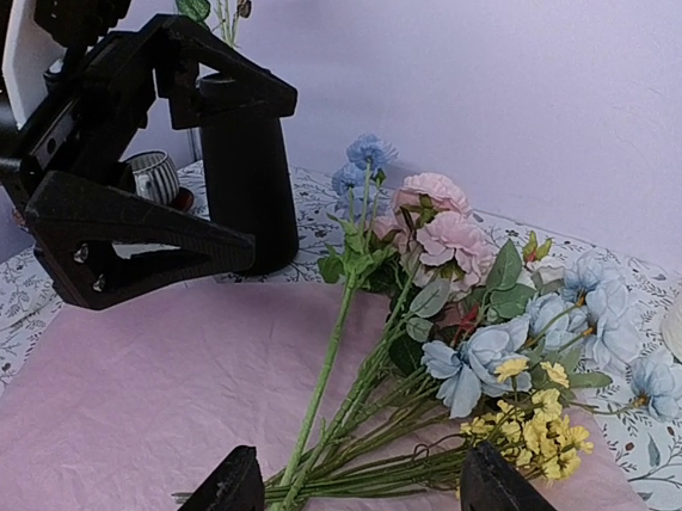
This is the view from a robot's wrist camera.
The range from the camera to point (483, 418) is 9.3 in.
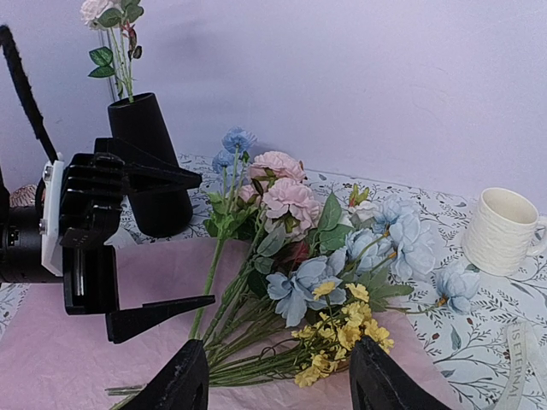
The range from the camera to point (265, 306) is 11.5 in.
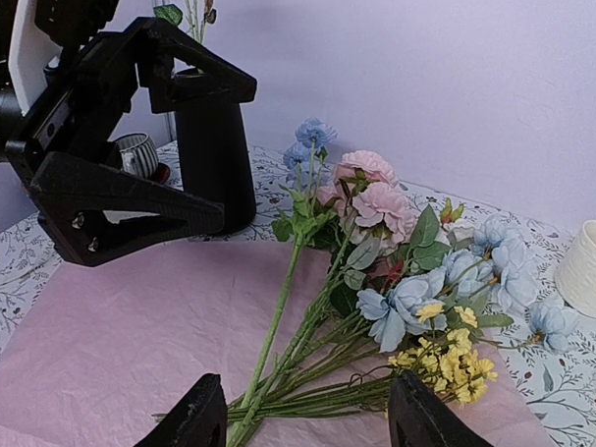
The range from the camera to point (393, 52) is 18.4 in.
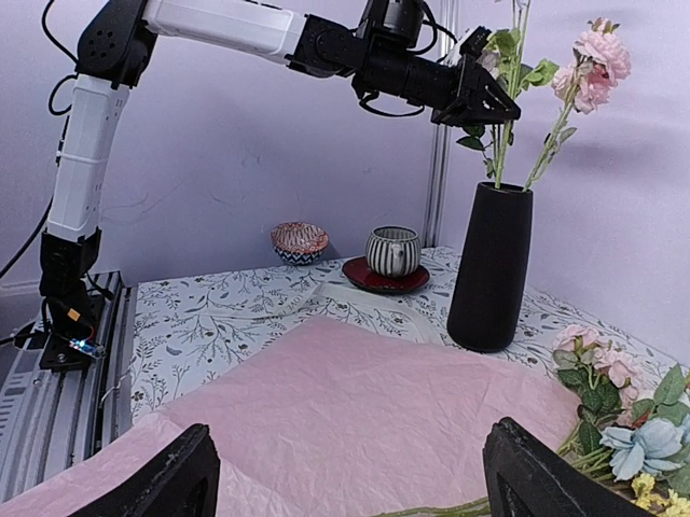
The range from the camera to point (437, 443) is 11.8 in.
